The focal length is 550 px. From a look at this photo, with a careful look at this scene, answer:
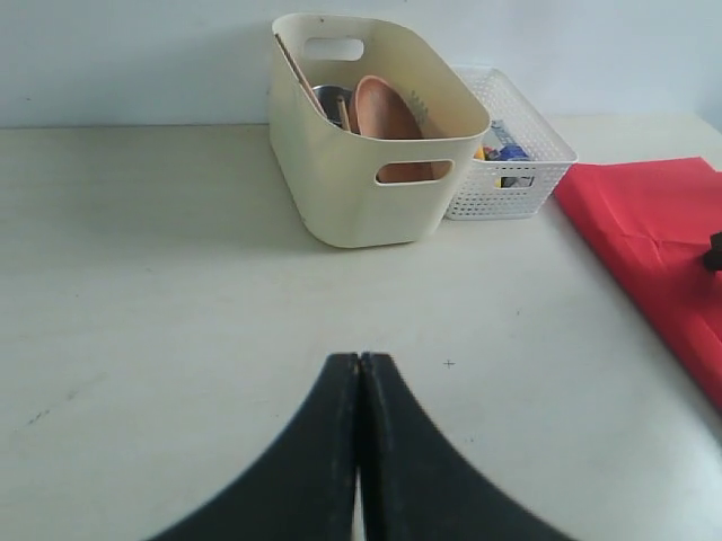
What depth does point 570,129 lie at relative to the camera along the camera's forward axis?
2.833 feet

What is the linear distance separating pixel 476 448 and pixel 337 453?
0.392m

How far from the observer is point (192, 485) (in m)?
0.374

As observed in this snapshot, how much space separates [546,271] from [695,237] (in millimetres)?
215

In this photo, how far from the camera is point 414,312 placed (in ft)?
1.721

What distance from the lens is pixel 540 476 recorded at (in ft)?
1.408

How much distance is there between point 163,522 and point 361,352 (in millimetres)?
195

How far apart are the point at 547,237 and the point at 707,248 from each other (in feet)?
0.625

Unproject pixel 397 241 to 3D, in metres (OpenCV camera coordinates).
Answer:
(0.041, -0.004, 0.586)

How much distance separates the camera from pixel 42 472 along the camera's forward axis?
36.2 centimetres

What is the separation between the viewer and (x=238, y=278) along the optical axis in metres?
0.511

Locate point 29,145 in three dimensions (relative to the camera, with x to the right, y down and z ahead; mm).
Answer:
(-344, -104, 587)

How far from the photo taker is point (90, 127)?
2.064 ft

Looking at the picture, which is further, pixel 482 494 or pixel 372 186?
pixel 372 186

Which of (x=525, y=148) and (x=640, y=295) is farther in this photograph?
(x=525, y=148)

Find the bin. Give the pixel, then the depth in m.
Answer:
(362, 192), 0.508 m

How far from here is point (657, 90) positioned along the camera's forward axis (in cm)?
92.1
